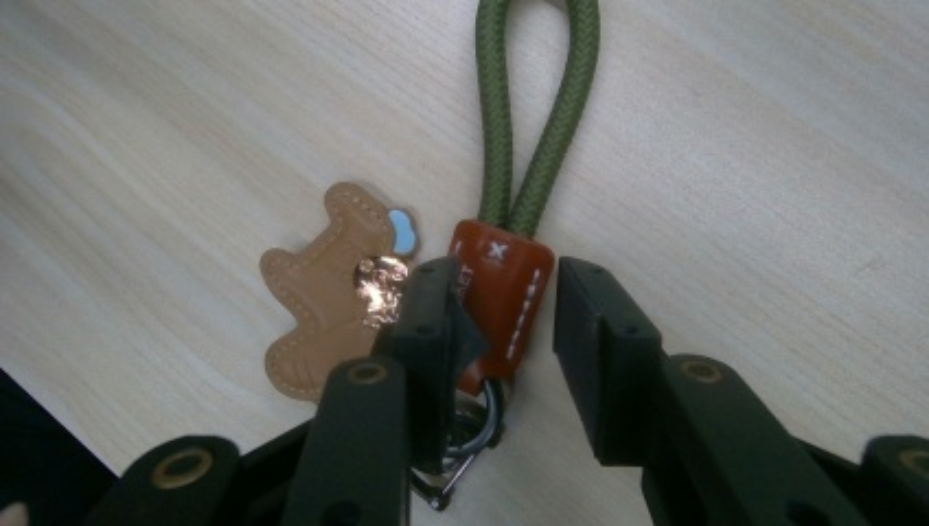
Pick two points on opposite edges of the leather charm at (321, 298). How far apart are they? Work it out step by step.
Physical size ≈ 5.4 cm
Opposite edges: (266, 354), (407, 213)
Apparent size = √((407 - 266)² + (354 - 213)²) = 199 px
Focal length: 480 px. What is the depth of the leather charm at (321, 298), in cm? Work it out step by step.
Depth = focal length × physical size / apparent size = 480 × 5.4 / 199 = 13.0 cm
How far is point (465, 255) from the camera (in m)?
0.106
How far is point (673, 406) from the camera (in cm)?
5.9
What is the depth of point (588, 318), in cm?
7.6
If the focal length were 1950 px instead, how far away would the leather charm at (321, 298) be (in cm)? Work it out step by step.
Depth = focal length × physical size / apparent size = 1950 × 5.4 / 199 = 52.9 cm
